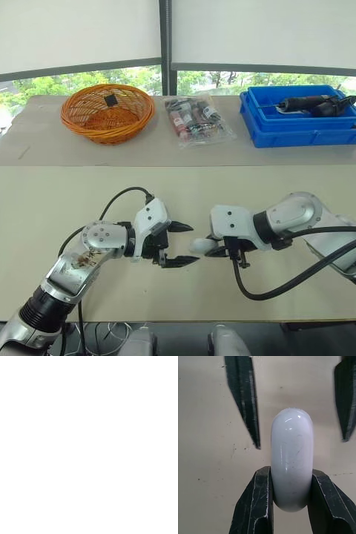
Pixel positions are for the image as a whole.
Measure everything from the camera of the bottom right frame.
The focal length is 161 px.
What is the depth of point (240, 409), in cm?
9.2
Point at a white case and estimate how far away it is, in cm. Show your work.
Position in the image: (291, 450)
Opposite edges: (292, 408), (292, 512)
Apparent size = 512 - 408 = 104 px
Physical size ~ 5.1 cm
Depth = focal length * physical size / apparent size = 161 * 5.1 / 104 = 7.9 cm
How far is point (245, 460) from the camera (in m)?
0.141
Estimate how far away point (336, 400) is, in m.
0.110
